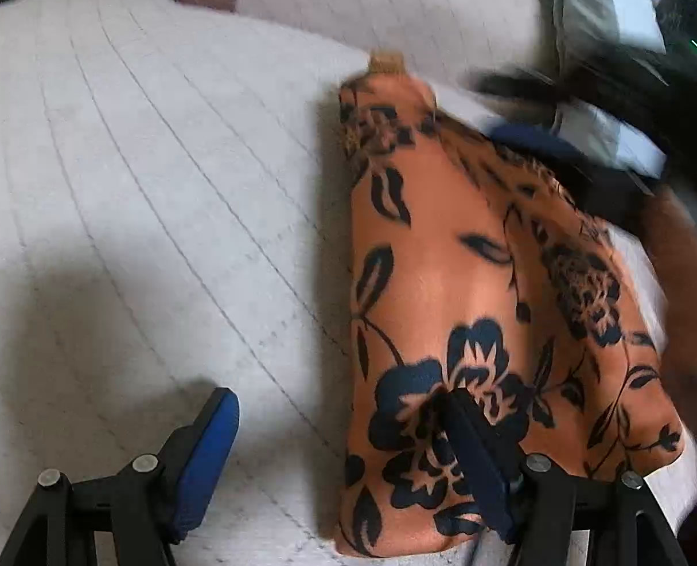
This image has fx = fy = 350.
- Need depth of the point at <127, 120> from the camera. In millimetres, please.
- 156 mm.
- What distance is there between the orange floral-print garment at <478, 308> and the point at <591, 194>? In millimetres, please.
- 117 mm.
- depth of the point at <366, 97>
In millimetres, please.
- 179 mm.
